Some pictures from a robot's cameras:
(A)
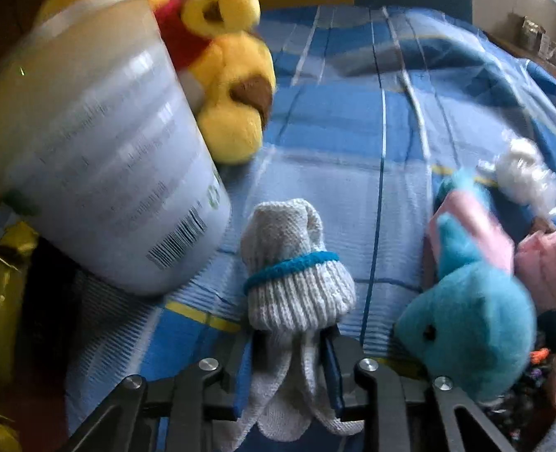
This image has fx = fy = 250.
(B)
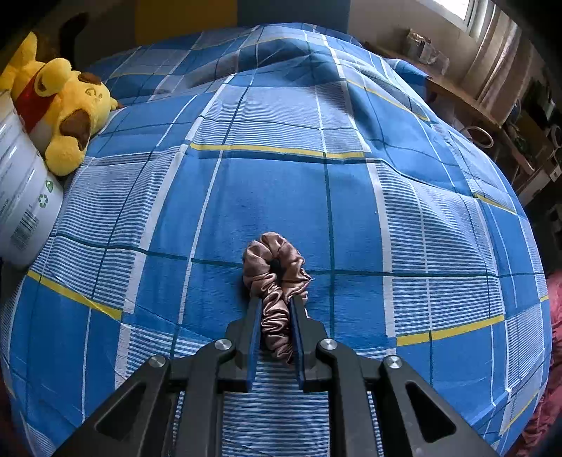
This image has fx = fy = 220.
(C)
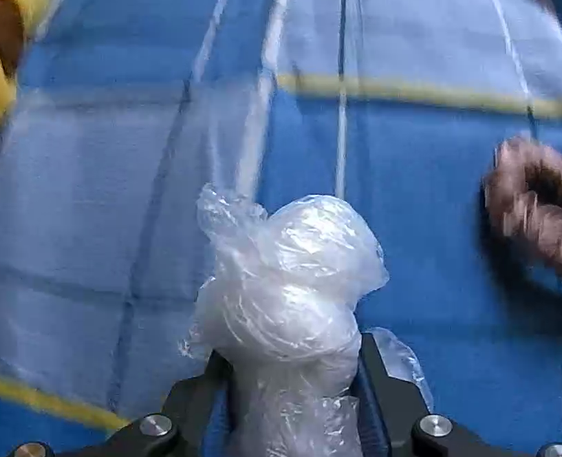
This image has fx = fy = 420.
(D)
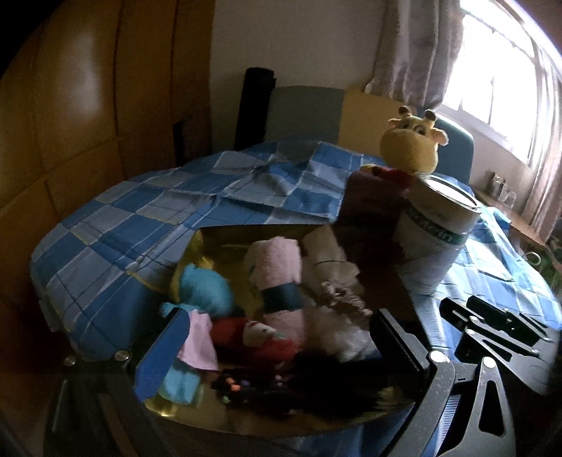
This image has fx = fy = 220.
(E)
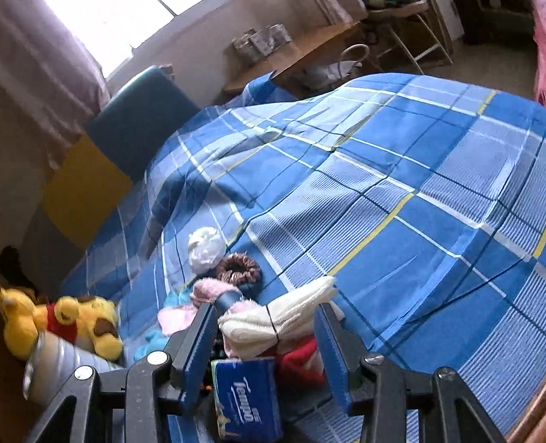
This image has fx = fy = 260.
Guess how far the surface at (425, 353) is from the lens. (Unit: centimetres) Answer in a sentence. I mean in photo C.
The estimated depth of the surface at (425, 353) from the camera is 14.0 cm.
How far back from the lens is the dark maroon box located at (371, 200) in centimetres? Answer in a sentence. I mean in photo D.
The camera is separated from the dark maroon box located at (371, 200) by 33.6 cm.
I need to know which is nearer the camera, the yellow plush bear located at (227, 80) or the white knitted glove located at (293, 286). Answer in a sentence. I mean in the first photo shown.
Of the yellow plush bear located at (227, 80) and the white knitted glove located at (293, 286), the camera is closer to the white knitted glove.
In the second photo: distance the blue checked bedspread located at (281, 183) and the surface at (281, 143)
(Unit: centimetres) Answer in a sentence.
Going straight from the blue checked bedspread located at (281, 183) to the surface at (281, 143) covers 5.2 cm.
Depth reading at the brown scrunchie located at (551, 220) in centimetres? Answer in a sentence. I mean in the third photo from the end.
The brown scrunchie located at (551, 220) lies at roughly 13.6 cm from the camera.
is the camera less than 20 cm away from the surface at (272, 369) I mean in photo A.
Yes
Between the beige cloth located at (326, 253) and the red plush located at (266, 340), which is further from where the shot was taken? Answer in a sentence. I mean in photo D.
Comparing the red plush located at (266, 340) with the beige cloth located at (326, 253), the object at greater depth is the beige cloth.
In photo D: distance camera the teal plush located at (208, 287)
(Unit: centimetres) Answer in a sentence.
The teal plush located at (208, 287) sits 21.3 cm from the camera.
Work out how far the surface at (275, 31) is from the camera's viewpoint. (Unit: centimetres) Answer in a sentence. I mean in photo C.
The distance between the lens and the surface at (275, 31) is 20.5 cm.
